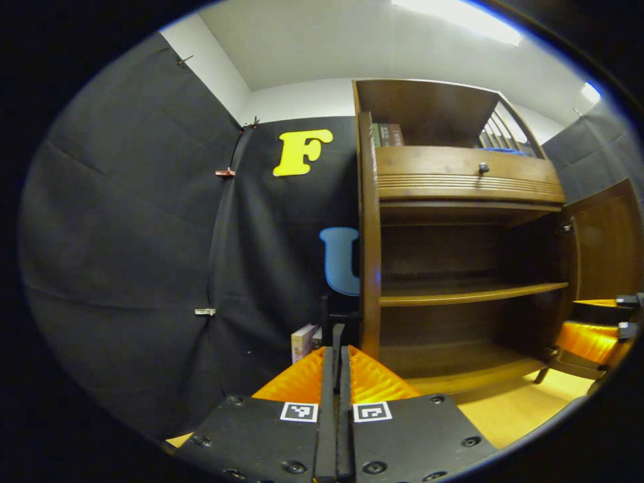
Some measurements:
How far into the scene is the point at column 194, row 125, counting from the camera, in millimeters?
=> 657
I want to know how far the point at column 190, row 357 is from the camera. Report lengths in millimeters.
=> 620
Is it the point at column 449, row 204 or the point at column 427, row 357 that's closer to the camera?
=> point at column 449, row 204
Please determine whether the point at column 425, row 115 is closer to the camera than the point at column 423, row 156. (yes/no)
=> No.
